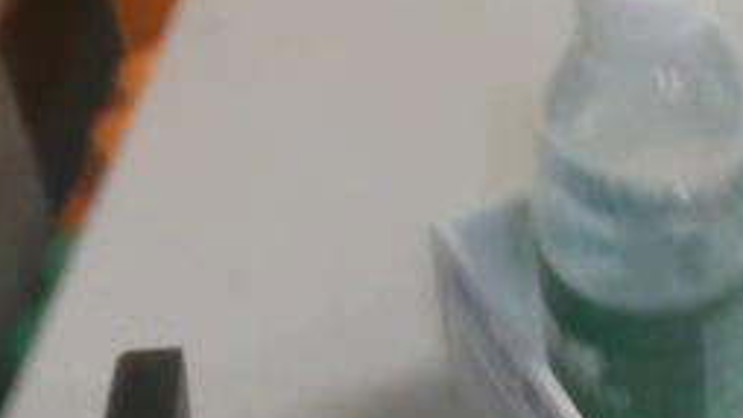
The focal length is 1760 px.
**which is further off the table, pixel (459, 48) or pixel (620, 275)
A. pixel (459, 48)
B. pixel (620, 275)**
B

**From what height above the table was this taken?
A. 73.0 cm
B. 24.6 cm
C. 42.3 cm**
C

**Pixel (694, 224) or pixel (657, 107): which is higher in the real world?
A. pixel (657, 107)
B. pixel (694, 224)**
A

